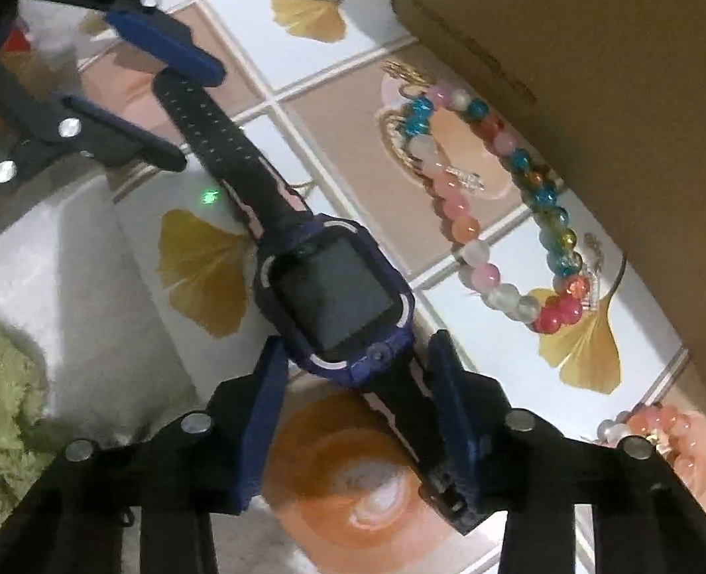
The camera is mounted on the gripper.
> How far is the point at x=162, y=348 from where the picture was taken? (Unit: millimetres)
The camera is 124mm from the point at x=162, y=348.
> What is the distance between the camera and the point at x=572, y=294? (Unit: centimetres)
13.6cm, roughly.
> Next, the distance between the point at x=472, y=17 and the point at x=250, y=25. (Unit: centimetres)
10.4cm or so.
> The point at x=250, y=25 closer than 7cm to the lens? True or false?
false
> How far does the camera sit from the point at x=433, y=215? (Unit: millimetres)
The depth is 142mm.
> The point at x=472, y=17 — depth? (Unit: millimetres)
129mm or so.
